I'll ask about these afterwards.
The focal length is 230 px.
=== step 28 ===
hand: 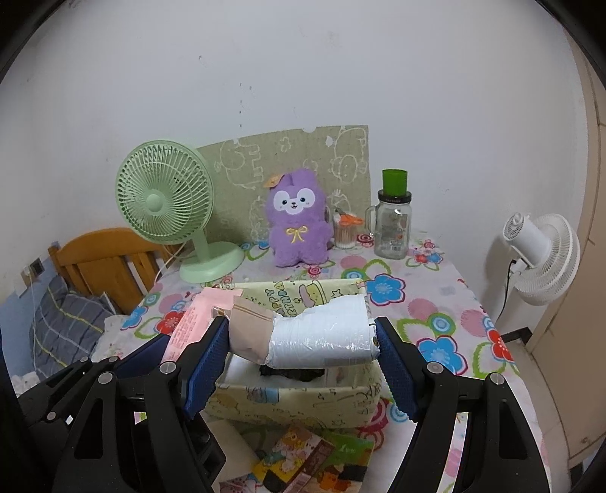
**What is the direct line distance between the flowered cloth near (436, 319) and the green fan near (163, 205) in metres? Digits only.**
0.502

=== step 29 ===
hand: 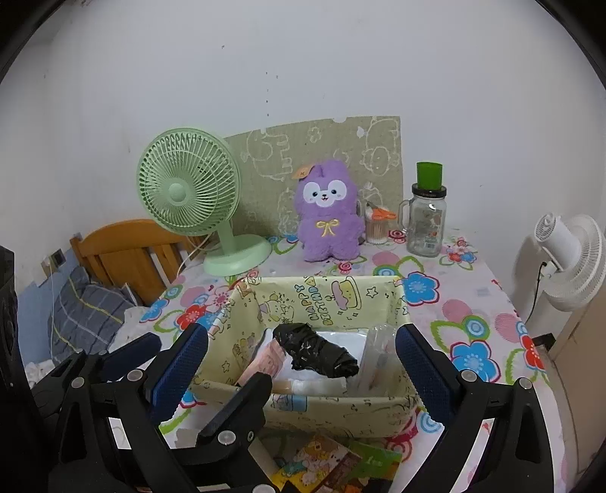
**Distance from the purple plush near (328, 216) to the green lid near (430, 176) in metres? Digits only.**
0.215

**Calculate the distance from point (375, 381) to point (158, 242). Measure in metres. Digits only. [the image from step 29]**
0.762

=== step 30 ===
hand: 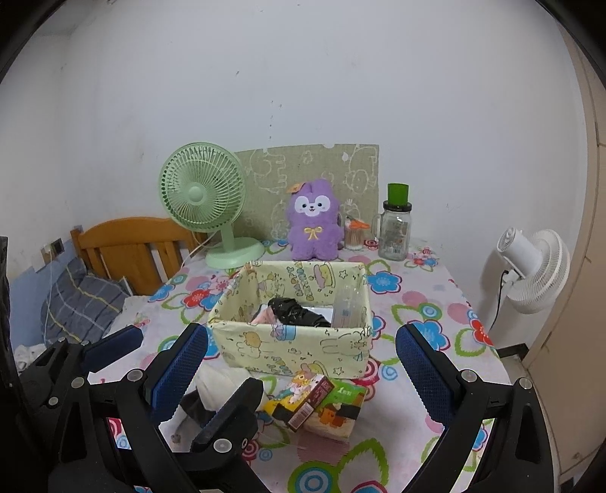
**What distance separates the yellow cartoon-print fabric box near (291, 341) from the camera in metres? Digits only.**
0.251

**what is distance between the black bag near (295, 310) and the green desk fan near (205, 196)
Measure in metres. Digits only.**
0.308

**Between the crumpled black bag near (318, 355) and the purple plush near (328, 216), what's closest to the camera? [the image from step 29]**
crumpled black bag

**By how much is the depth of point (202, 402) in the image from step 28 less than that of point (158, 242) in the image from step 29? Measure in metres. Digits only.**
0.611

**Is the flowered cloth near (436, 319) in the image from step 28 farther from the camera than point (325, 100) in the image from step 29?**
nope

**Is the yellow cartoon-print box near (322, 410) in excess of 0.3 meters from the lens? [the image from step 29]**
nope

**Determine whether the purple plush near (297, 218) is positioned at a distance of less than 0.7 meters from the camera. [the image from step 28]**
yep

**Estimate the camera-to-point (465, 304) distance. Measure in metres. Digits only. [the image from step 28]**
0.331

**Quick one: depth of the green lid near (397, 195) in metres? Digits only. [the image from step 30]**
0.493

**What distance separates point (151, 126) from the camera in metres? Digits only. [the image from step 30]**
0.592

